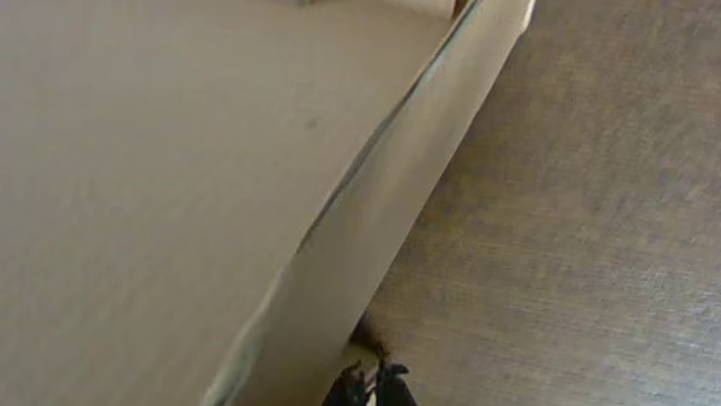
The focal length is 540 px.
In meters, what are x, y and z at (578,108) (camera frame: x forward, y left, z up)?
(0.143, -0.058, 0.025)

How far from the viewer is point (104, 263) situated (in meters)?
0.087

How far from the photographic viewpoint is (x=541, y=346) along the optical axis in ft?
0.476

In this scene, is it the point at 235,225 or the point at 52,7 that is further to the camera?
the point at 52,7

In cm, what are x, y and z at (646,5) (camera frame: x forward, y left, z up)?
(13.8, -7.4, 5.1)

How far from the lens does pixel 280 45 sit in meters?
0.128

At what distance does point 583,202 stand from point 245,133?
3.55 inches

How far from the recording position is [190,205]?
0.309 feet

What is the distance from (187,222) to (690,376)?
12.7cm

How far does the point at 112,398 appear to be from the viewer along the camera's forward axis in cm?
7.4

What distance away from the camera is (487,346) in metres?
0.149

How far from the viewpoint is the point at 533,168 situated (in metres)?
0.146

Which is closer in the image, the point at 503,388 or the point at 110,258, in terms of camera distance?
the point at 110,258

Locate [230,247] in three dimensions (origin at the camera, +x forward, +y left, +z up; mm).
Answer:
(89, 21, -7)

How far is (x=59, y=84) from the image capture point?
0.113 meters

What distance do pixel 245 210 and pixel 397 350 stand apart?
8.1cm

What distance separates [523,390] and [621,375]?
0.084 feet

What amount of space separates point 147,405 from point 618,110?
0.420 feet

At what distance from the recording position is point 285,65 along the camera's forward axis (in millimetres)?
122
